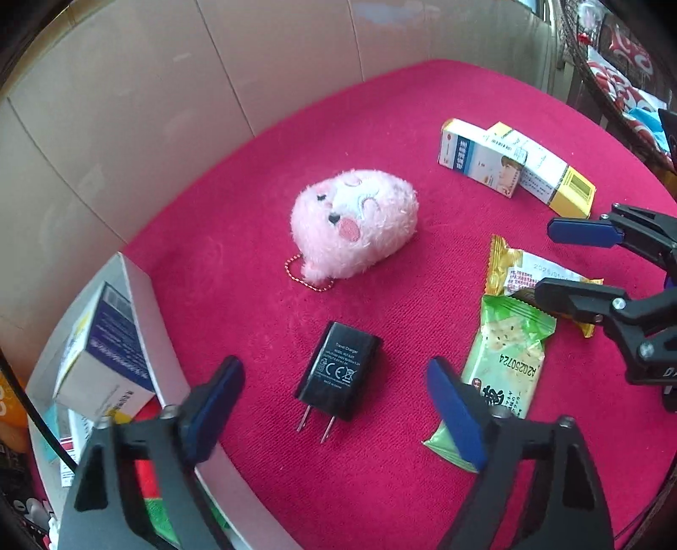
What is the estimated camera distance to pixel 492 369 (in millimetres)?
105

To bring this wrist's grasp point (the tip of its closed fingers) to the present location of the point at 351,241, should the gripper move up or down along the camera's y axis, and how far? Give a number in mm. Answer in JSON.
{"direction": "up", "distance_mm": 57}

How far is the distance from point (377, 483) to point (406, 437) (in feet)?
0.094

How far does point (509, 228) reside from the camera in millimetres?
151

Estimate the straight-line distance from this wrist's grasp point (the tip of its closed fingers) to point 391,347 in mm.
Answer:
30

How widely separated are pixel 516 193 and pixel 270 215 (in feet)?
0.650

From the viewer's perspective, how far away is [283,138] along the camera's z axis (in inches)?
9.63

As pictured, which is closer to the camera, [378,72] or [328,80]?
[328,80]

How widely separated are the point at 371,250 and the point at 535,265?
0.307ft

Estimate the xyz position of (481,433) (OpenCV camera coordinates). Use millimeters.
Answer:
(44, 44, 61)

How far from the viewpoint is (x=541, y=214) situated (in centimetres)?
15.1

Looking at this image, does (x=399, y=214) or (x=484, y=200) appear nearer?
(x=399, y=214)

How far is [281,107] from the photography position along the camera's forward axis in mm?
258

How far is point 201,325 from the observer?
0.520ft

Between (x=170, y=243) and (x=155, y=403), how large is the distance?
0.494ft

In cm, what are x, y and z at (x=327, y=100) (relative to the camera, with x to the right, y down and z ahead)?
(-1.0, -24.3, 27.8)

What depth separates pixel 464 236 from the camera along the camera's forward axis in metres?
0.155

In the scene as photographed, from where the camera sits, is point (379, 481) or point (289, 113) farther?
point (289, 113)

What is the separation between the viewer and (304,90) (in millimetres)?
259

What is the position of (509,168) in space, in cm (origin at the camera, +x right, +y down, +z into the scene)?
(12.5, -8.5, 14.2)

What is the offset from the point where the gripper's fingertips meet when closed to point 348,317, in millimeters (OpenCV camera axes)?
(8, -18, 14)

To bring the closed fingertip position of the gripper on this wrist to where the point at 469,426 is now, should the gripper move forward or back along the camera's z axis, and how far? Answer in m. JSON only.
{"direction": "back", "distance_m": 0.063}

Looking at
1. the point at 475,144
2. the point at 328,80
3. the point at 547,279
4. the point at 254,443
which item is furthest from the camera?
the point at 328,80

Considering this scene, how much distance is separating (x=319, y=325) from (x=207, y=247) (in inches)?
4.56

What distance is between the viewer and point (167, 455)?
0.048m

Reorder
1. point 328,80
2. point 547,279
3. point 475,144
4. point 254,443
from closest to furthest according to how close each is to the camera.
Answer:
point 547,279, point 254,443, point 475,144, point 328,80

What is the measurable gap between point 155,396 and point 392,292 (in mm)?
148
